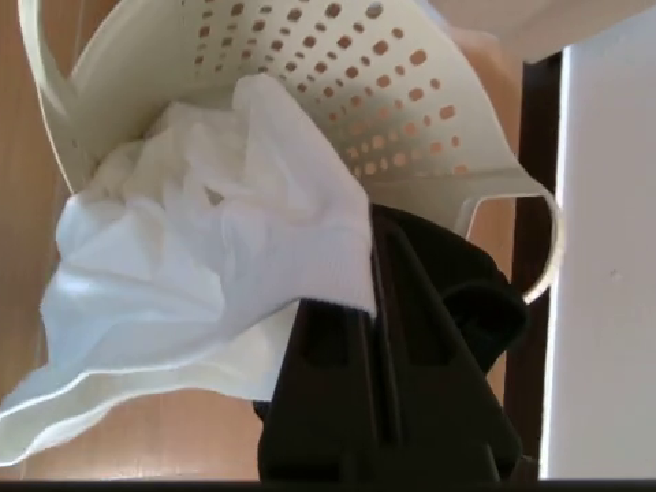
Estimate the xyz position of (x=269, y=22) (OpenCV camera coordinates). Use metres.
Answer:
(-0.067, -0.259, 0.506)

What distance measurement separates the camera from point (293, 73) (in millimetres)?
599

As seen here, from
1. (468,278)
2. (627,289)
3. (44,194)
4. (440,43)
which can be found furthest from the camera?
(627,289)

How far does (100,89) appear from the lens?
14.09 inches

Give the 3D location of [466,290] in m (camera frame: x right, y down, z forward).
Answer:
(0.104, 0.033, 0.330)

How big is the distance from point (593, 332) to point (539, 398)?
0.561ft

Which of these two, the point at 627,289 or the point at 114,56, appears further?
the point at 627,289

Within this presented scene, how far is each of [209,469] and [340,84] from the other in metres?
0.580

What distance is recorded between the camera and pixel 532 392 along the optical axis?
84.6cm

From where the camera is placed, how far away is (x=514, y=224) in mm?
888

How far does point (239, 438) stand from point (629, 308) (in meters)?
0.652

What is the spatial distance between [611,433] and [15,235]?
0.937 meters

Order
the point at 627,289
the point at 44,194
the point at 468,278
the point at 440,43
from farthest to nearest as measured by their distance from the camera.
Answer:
1. the point at 627,289
2. the point at 44,194
3. the point at 440,43
4. the point at 468,278

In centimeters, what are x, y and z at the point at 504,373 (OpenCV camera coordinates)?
(36.1, 26.0, 89.1)

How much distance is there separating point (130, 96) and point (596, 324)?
787 millimetres

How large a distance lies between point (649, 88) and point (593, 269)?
30.9 cm

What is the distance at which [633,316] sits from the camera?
0.698 meters

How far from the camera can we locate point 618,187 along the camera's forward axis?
0.738m

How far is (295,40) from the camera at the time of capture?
539 millimetres

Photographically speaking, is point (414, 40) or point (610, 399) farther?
point (610, 399)

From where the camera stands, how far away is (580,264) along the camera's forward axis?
791mm

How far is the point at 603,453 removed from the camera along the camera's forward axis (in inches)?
28.44
